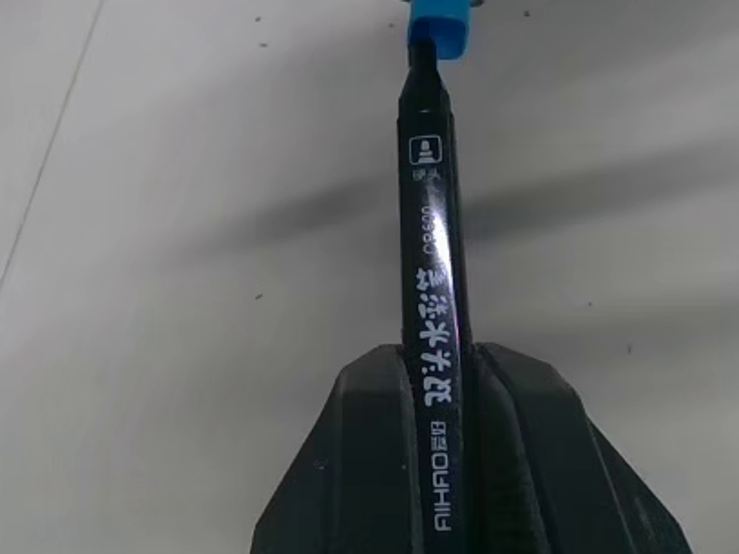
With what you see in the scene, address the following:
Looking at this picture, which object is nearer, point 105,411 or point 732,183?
point 732,183

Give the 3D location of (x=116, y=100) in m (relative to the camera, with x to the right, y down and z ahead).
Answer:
(-0.104, -0.073, 0.297)

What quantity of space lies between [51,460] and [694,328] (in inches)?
6.78

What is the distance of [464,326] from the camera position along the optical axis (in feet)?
0.31

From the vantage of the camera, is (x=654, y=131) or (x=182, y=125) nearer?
(x=654, y=131)

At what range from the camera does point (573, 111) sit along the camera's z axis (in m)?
0.19

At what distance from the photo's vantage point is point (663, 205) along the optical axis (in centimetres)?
16.2

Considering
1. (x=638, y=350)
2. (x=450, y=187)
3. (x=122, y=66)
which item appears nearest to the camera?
(x=450, y=187)

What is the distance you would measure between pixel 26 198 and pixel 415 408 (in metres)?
0.25

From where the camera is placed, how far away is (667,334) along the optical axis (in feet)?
0.48

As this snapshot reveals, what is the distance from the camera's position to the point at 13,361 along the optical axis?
0.23 meters

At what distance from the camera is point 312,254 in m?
0.20

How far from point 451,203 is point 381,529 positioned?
0.06 metres

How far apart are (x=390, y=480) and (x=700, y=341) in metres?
0.10

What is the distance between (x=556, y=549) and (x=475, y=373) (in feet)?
0.10

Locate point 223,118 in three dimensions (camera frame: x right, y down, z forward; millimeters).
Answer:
(-51, -56, 256)

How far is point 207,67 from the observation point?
27.9 cm

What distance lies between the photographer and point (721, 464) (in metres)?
0.13

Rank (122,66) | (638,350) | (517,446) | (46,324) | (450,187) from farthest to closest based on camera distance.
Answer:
(122,66) → (46,324) → (638,350) → (450,187) → (517,446)

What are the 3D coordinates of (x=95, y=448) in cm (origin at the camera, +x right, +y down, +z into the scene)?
(-7.6, 4.8, 19.7)

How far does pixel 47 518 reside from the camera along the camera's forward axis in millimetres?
190

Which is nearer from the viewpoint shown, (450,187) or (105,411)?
(450,187)

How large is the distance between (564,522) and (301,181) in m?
0.17
